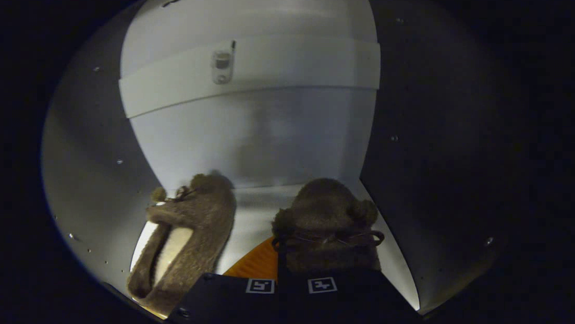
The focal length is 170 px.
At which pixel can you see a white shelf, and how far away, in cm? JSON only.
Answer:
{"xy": [267, 72], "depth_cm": 14.0}

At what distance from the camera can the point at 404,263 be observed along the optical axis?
11.3cm

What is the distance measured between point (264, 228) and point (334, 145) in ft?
0.44

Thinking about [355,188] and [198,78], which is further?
[355,188]

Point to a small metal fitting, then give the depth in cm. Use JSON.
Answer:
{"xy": [222, 67], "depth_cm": 13.1}

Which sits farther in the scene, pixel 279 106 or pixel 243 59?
pixel 279 106

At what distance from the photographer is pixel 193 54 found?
0.12 metres

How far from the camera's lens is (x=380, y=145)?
0.17 metres

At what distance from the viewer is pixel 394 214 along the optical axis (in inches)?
5.90

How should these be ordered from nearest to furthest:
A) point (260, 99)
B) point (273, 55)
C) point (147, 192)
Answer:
point (273, 55), point (260, 99), point (147, 192)

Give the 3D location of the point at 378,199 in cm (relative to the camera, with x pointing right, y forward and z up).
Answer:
(11.2, 18.6, -5.3)

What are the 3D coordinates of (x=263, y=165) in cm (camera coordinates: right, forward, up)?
(-3.0, 21.1, -0.4)

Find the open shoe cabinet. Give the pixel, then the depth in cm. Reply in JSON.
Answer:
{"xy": [267, 135], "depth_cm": 18.4}

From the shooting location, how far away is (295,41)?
119 millimetres

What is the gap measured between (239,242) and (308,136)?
153mm

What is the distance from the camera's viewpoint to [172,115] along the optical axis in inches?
6.17

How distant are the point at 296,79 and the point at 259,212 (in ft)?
0.56

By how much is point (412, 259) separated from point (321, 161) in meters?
0.17

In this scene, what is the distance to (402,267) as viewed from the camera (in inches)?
4.28

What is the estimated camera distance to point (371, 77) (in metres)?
0.14
